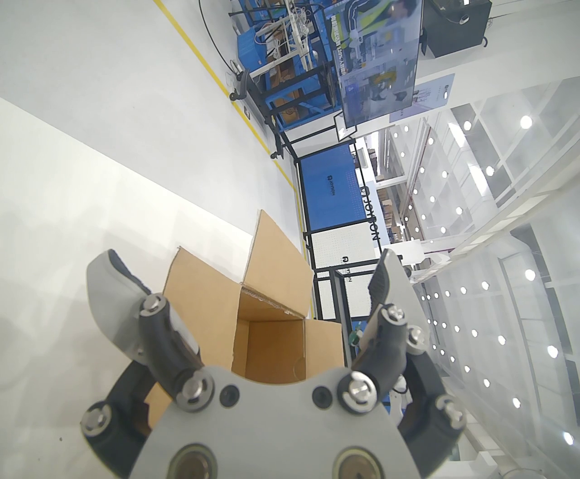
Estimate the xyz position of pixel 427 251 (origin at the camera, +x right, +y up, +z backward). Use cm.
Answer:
(311.5, -17.0, -440.9)

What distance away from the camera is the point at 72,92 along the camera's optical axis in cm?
82.7

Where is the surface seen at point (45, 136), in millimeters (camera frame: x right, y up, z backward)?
(-280, 129, -238)

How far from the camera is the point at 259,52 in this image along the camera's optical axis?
100.92 inches

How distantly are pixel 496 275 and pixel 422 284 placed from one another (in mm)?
2034

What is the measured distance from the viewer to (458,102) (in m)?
2.829

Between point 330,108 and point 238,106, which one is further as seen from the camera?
point 330,108

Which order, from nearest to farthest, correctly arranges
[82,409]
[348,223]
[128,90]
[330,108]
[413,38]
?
[82,409]
[128,90]
[413,38]
[330,108]
[348,223]

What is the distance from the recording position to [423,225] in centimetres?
517.5

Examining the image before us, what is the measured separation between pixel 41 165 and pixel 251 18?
381.9cm

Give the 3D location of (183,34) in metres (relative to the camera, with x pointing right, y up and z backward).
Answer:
(-0.741, 1.641, -1.596)

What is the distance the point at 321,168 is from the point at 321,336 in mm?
3540

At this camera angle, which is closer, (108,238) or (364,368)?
(364,368)

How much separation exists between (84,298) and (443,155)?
5684 millimetres

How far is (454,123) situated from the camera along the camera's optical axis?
3732 mm

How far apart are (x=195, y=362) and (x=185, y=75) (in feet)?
6.714

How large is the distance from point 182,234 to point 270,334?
0.326m

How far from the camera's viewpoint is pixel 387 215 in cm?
531.7

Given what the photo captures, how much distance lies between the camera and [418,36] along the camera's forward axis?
177.0 centimetres

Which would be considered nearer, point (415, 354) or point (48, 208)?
point (415, 354)

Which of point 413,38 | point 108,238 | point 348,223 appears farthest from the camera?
point 348,223

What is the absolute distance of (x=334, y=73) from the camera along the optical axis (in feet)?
7.401

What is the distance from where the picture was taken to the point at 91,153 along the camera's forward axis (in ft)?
0.946
